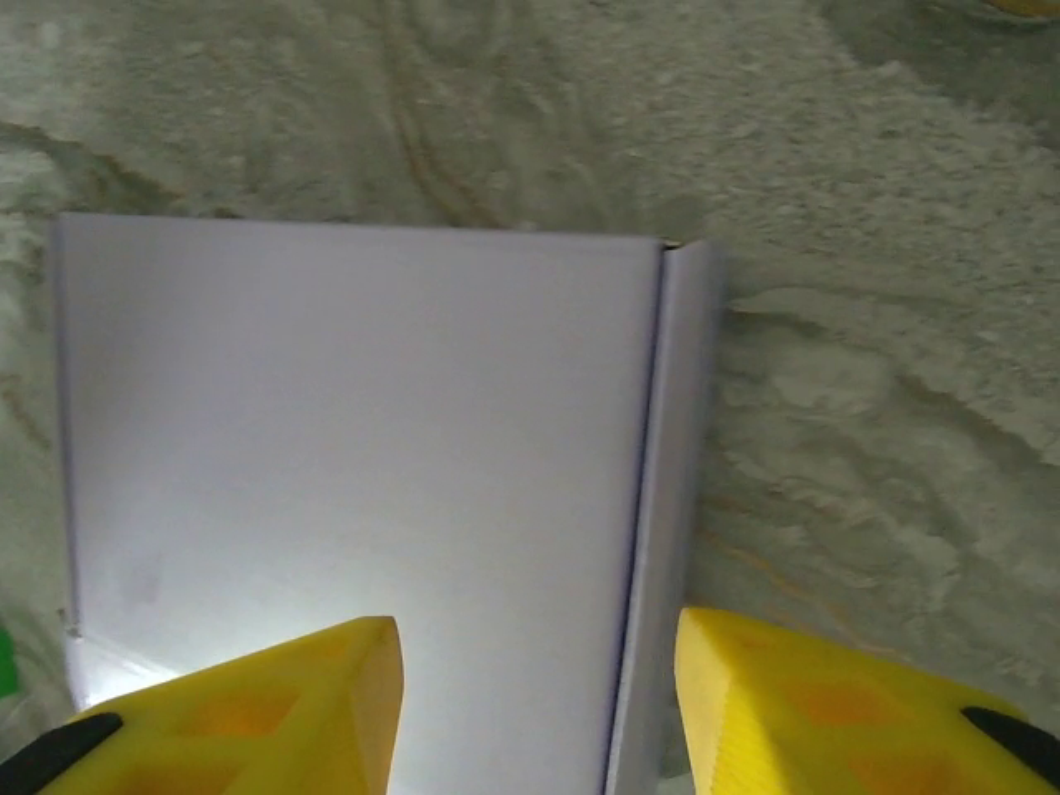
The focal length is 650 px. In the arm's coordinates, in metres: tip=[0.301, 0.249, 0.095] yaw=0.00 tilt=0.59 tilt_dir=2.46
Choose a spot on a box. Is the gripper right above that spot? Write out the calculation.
Box: at (328, 423)
Where the gripper would land: (626, 562)
Gap right in the image ≈ -0.071 m
Gap up in the image ≈ 0.026 m
Image right, in the arm's axes = (cos(yaw), sin(yaw)) = (cos(0.00), sin(0.00)) = (1.000, 0.000)
Image up, in the arm's axes = (-sin(yaw), cos(yaw)) = (0.000, 1.000)
Move = gap right · image right + gap up · image up = -0.071 · (1.000, 0.000) + 0.026 · (0.000, 1.000) = (-0.071, 0.026) m
New position = tip + move = (0.301, 0.249) + (-0.071, 0.026) = (0.230, 0.275) m
Distance to move = √((-0.071)² + 0.026²) = 0.076 m
Lined up (within 0.02 m)? 0.076 ≥ 0.02, so no
